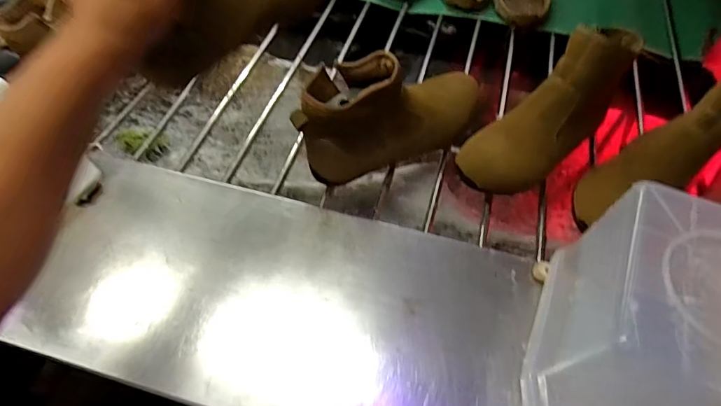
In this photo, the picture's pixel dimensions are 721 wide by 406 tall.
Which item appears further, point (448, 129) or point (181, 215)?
point (448, 129)

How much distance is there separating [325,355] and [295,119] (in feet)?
0.832

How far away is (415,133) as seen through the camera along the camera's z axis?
55.1 cm

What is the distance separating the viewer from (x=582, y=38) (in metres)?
0.496

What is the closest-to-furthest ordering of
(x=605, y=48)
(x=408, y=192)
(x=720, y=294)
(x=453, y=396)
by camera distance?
(x=720, y=294), (x=453, y=396), (x=605, y=48), (x=408, y=192)

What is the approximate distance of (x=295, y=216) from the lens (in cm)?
49.8

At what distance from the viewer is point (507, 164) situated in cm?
52.4

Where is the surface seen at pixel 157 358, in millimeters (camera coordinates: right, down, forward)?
(-202, 154, 411)

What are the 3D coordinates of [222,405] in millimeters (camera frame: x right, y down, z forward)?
(-128, 188, 383)

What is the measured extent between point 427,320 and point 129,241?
13.84 inches

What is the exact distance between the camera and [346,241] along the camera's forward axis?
483 millimetres

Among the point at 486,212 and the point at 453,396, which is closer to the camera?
the point at 453,396

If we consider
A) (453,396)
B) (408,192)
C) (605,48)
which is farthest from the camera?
(408,192)

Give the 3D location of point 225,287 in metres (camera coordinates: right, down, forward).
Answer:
(-0.148, 0.092, 0.453)

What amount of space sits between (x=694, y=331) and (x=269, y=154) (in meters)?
0.707

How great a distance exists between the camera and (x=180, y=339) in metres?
0.421

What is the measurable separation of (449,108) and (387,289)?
25.8 centimetres

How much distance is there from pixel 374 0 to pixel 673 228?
0.692 metres

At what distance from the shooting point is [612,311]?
0.282m

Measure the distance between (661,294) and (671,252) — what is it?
0.116 ft

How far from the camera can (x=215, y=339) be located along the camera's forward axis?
41.8cm

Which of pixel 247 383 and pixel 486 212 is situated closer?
pixel 247 383

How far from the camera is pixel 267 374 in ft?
1.305
